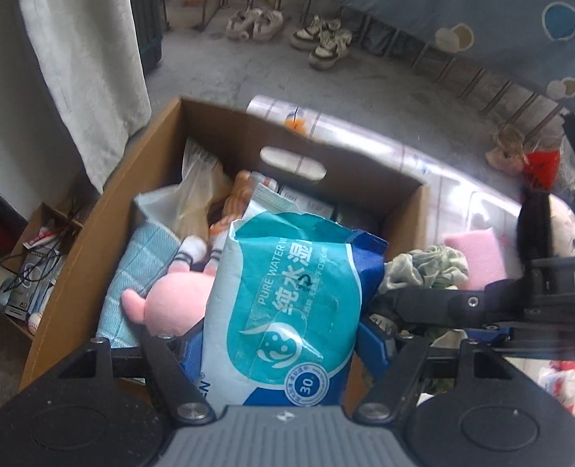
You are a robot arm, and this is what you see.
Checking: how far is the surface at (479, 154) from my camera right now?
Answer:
114.5 centimeters
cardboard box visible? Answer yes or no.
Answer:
yes
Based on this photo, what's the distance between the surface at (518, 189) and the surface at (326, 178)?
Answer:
128.5 centimeters
